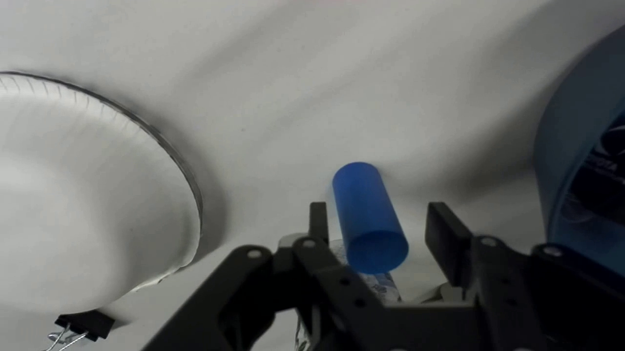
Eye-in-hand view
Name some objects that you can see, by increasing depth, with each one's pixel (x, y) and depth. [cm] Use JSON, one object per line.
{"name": "blue cylinder", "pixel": [375, 241], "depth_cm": 16.3}
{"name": "white paper plate", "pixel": [96, 208], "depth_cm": 16.5}

